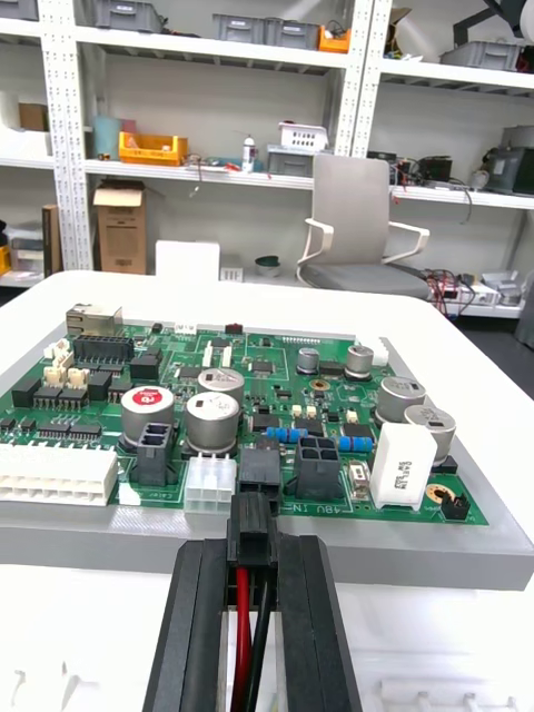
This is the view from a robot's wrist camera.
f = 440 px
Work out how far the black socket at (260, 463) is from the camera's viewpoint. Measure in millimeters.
about 136 mm
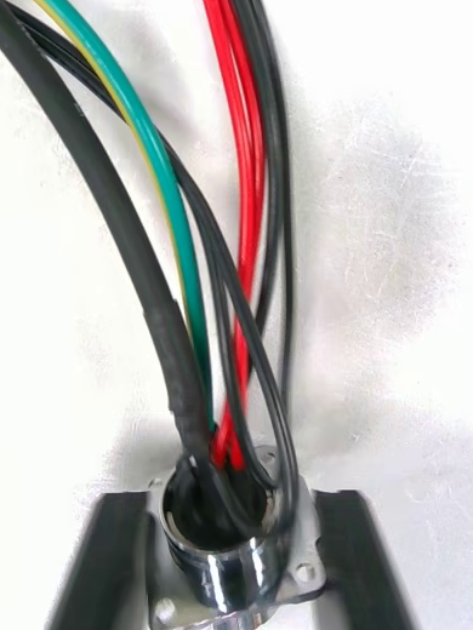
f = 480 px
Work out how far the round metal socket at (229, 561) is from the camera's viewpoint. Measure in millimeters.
about 85 mm
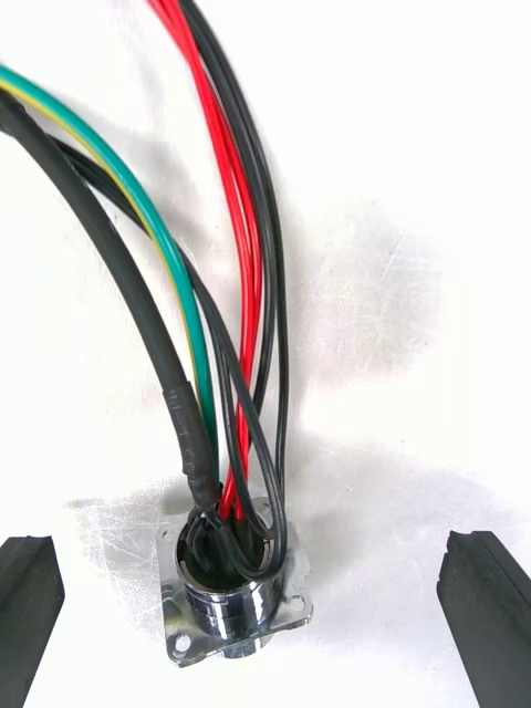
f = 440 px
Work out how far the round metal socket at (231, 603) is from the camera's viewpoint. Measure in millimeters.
about 85 mm
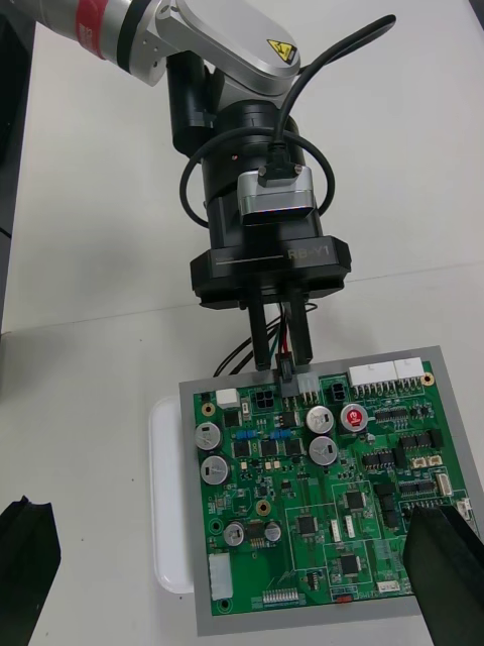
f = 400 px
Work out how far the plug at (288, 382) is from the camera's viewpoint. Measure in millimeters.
about 274 mm
